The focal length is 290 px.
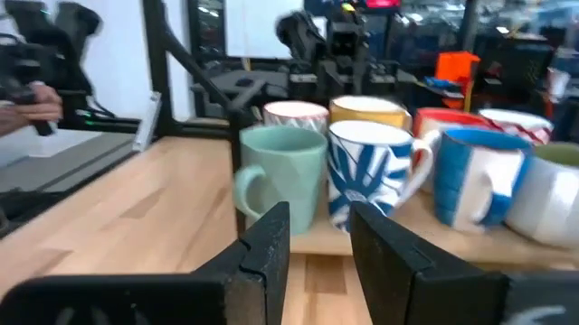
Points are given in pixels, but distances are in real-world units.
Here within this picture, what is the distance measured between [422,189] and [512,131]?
0.132 metres

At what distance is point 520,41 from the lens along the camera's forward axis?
202.2cm

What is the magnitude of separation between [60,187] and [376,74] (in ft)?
1.793

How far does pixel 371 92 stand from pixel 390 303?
46.8 centimetres

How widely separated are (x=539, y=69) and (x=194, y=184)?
253.4 centimetres

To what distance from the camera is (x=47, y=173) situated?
7.255ft

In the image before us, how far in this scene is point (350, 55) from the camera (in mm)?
497

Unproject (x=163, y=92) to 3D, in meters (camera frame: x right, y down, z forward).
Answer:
(-0.307, -0.167, 0.686)

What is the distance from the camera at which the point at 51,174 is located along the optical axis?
2.199 m

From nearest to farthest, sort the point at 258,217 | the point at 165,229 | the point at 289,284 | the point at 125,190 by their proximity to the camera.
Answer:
the point at 258,217 → the point at 289,284 → the point at 165,229 → the point at 125,190

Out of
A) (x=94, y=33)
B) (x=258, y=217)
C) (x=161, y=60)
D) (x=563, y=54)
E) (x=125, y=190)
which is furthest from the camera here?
(x=563, y=54)

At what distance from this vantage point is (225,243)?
36.3 centimetres

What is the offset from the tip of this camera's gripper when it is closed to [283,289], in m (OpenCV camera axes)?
(-0.014, 0.019, -0.021)

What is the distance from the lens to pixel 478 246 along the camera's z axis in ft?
1.003

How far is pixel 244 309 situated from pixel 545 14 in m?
3.393

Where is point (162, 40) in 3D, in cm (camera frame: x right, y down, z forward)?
(-28.9, -27.1, 64.0)

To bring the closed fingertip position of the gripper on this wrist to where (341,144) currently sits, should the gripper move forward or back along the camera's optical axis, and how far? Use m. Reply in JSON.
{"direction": "forward", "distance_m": 0.164}

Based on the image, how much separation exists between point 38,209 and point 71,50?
0.447 meters

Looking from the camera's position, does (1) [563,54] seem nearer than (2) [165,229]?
No

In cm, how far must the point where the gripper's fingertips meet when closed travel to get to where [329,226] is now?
22.3

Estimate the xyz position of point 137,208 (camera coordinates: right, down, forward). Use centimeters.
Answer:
(-22.6, 6.4, 42.3)

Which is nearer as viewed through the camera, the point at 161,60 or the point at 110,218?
the point at 110,218

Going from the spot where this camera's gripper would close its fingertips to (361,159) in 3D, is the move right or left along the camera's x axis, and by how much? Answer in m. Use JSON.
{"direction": "right", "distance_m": 0.050}

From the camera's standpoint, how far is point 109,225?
1.250 ft

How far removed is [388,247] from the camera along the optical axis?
2.86 inches

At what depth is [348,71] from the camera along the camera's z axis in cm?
48.3
